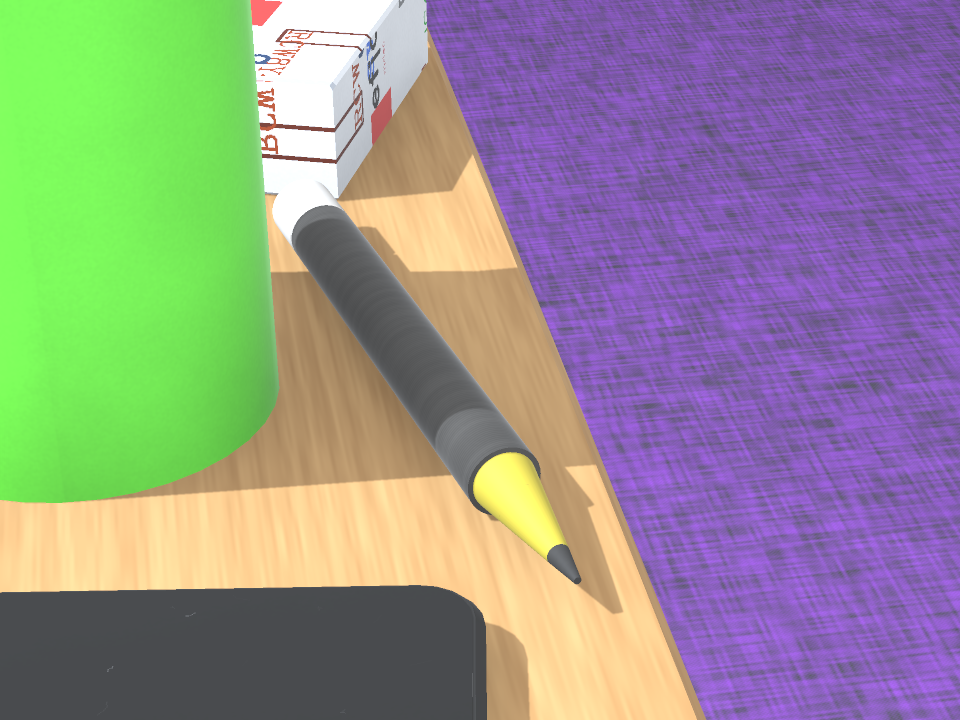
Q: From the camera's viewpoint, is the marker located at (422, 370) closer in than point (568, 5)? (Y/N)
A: Y
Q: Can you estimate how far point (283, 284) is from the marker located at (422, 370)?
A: Roughly 6.5cm in a straight line.
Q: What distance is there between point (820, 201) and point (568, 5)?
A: Close to 61.2cm.
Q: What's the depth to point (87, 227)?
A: The camera is 35.3cm from point (87, 227).
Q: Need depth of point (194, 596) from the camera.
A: 33.8cm.
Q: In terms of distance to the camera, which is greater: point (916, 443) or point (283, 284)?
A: Point (916, 443) lies farther out.
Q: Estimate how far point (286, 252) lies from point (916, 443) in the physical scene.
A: It comes to 143.0cm.
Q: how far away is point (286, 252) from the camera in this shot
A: It's 45.7cm away.
